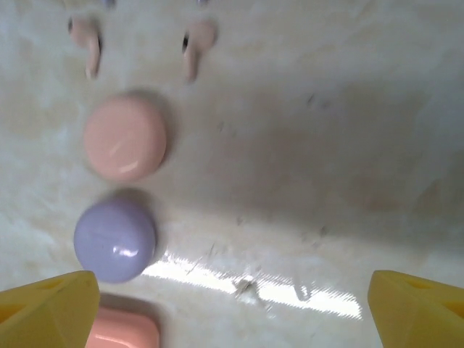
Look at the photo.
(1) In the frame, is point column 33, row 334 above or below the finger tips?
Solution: below
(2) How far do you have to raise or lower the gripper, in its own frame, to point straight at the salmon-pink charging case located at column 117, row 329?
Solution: down 7.9 cm
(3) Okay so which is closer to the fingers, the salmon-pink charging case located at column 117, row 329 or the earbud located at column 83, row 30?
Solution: salmon-pink charging case
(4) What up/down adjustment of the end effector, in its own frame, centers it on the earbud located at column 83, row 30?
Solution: up 7.8 cm
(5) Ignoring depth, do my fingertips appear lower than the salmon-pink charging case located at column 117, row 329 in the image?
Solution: no
